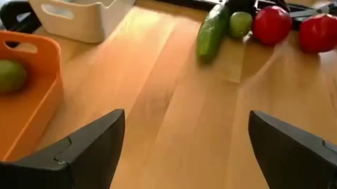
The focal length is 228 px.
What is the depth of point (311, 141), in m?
0.072
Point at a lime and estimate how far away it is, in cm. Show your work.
Position in the image: (3, 75)
Endpoints: (3, 60), (3, 94)
Size in pixels = 94 - 60 = 34 px
Physical size ≈ 4.6 cm
Depth = focal length × physical size / size in pixels = 228 × 4.6 / 34 = 30.8 cm
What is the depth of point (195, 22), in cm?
45.7
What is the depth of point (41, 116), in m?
0.262
